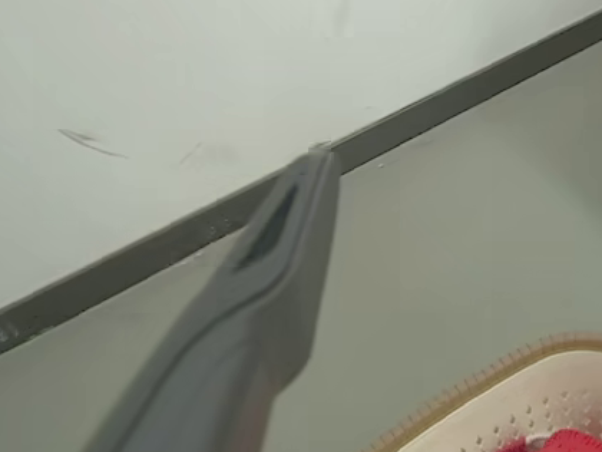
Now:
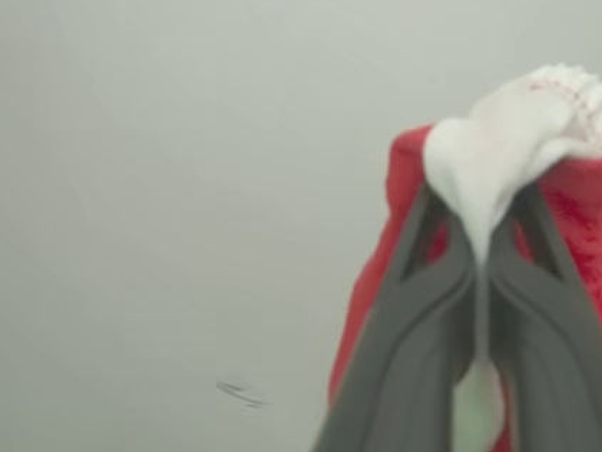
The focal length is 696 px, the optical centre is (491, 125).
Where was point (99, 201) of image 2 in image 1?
out of view
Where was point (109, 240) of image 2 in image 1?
out of view
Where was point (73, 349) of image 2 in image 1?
out of view
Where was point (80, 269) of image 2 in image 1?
out of view
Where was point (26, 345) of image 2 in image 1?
out of view
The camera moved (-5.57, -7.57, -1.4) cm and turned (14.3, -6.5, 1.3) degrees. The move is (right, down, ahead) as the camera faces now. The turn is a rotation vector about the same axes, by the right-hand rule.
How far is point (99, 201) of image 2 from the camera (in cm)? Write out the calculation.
In image 1: out of view, so can't triangulate
Depth by eye ≈ 59.5 cm
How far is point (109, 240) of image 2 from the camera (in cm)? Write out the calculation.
In image 1: out of view, so can't triangulate
Depth by eye ≈ 60.7 cm
